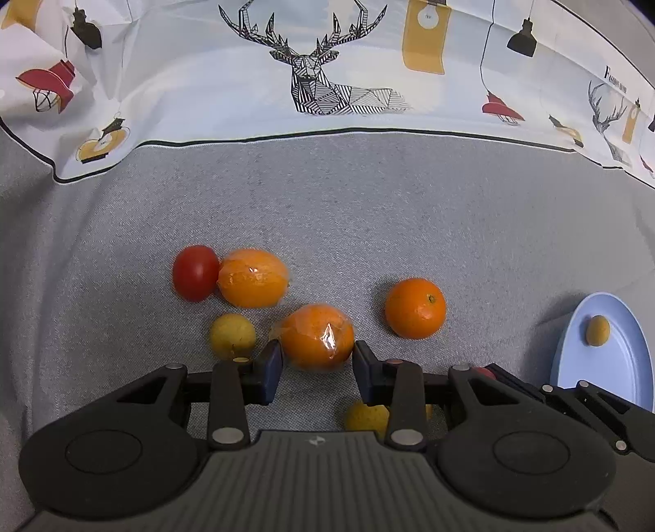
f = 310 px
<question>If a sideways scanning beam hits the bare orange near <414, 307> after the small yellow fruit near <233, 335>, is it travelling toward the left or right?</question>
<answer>right</answer>
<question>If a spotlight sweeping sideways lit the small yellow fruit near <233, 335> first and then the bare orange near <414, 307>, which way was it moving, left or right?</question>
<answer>right</answer>
